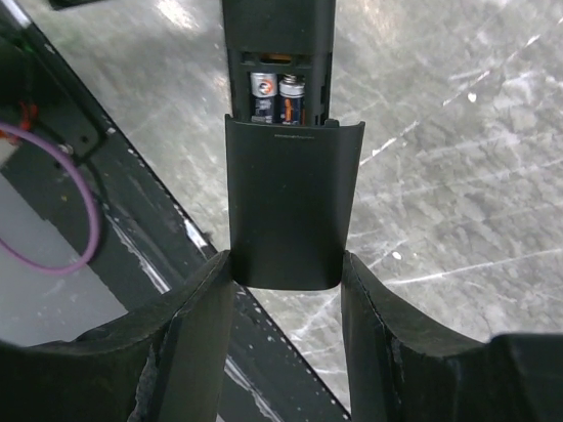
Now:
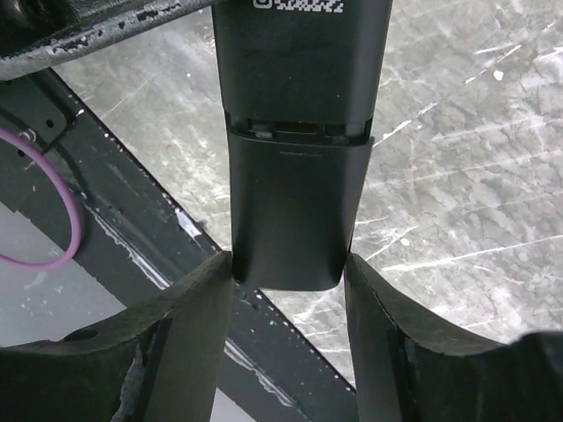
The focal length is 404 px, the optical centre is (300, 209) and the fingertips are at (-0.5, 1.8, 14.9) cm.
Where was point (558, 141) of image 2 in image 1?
[533, 158]
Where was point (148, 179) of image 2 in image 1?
[163, 192]
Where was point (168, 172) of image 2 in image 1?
[181, 185]
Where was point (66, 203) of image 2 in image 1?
[89, 211]
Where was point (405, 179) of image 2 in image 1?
[394, 193]
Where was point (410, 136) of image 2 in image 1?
[397, 153]
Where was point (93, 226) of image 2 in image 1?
[110, 234]
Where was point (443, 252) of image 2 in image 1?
[434, 267]
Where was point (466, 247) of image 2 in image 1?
[455, 262]
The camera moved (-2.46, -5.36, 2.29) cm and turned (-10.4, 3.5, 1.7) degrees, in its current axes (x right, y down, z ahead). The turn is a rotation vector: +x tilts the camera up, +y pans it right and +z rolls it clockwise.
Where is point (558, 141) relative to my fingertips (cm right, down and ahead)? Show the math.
Same point in image 1: (533, 158)
Lens distortion: small
Corrected for the turn = (533, 158) rotated by (10.4, -3.5, -1.7) degrees = (507, 77)
Disparity in y = 77 − 141 = -64 px
Pixels from centre = 77 − 209 = -132 px
Depth = (focal length × move down − pixels from centre × move ahead) ÷ disparity = (404 × (-5.36) − (-132) × 2.29) ÷ (-64) = (-2165.44 − (-302.28)) ÷ (-64) = -1863.16 ÷ (-64) = 29.1 cm
Right of the camera ≈ 18.8 cm
Down from the camera ≈ -5.0 cm
Offset = (right, down, depth) − fingertips = (18.8, -5.0, 29.1) − (-0.5, 1.8, 14.9) = (19.3, -6.8, 14.2) cm
Between the fingers? no
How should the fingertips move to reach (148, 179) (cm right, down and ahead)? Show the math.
Same point in image 1: (163, 192)
Lens distortion: small
Corrected for the turn = (163, 192) rotated by (10.4, -3.5, -1.7) degrees = (130, 121)
Disparity in y = 121 − 179 = -58 px
Pixels from centre = 121 − 209 = -88 px
Depth = (focal length × move down − pixels from centre × move ahead) ÷ disparity = (404 × (-5.36) − (-88) × 2.29) ÷ (-58) = (-2165.44 − (-201.52)) ÷ (-58) = -1963.92 ÷ (-58) = 33.9 cm
Right of the camera = (x − centre x) × depth ÷ focal length = (148 − 300) × 33.9 ÷ 404 = -12.8 cm
Down from the camera = (y − centre y) × depth ÷ focal length = (179 − 209) × 33.9 ÷ 404 = -2.5 cm
Offset = (right, down, depth) − fingertips = (-12.8, -2.5, 33.9) − (-0.5, 1.8, 14.9) = (-12.3, -4.3, 19.0) cm
Between the fingers? no
